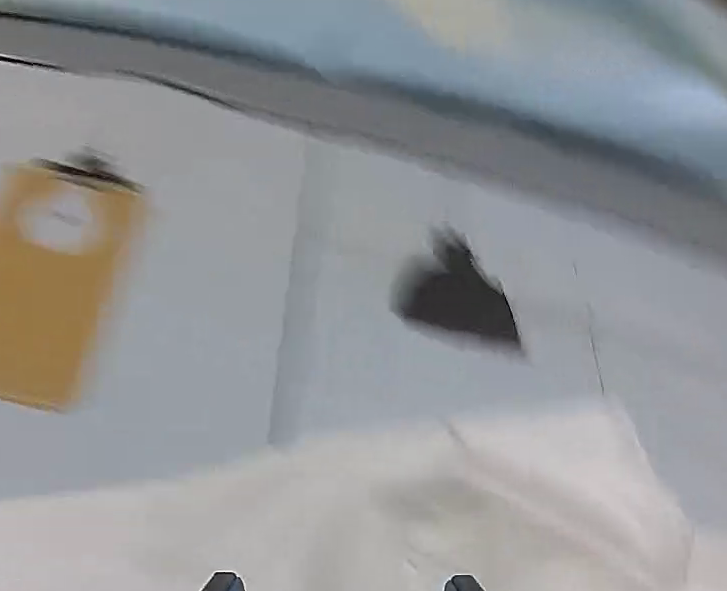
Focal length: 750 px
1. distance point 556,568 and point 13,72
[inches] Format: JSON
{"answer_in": 13.3}
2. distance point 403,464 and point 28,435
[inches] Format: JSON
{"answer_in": 5.0}
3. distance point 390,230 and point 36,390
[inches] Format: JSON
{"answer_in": 7.0}
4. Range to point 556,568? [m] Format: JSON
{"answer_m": 0.230}
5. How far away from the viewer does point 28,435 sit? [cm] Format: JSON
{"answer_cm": 21.8}
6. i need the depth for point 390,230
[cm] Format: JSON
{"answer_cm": 34.4}
